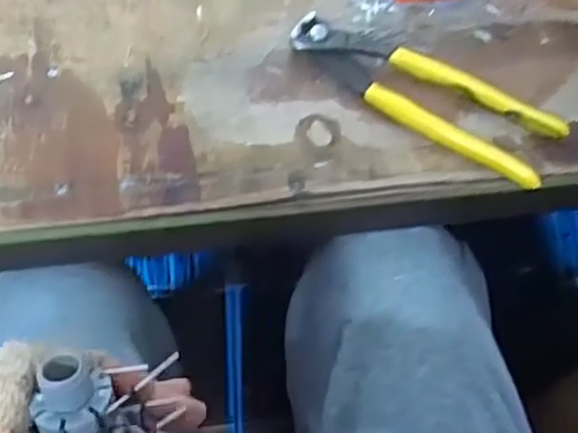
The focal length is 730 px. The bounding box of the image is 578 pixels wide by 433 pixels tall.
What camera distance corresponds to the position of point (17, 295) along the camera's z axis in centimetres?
43.1

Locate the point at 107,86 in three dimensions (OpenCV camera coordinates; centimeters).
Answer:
(-10.7, -7.6, 42.3)

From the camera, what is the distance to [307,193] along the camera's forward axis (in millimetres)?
397

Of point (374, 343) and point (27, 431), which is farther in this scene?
point (374, 343)

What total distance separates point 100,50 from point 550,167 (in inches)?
10.69

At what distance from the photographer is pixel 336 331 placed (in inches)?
16.96

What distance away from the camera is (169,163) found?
402 millimetres

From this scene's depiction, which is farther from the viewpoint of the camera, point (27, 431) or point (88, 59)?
point (88, 59)

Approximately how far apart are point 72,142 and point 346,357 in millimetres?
199

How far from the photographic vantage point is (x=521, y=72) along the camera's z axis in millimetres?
443

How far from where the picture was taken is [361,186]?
39.7cm

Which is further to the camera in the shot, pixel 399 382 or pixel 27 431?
pixel 399 382

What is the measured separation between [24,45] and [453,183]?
0.264m

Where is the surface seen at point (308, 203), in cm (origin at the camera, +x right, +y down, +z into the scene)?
(1.1, -0.7, 40.0)

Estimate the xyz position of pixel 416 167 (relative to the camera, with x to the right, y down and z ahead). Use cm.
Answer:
(7.0, -2.7, 40.3)

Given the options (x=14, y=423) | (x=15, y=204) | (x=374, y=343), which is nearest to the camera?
(x=14, y=423)

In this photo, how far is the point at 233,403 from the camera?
15.59 inches

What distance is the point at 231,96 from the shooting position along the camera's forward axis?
0.427 metres

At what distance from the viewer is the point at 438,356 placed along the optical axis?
1.359 feet

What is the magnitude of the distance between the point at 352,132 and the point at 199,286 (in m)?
0.702

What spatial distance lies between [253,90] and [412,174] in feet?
0.351

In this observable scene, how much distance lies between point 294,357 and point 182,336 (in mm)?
641

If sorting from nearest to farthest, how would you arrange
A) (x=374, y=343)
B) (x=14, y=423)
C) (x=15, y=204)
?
1. (x=14, y=423)
2. (x=15, y=204)
3. (x=374, y=343)
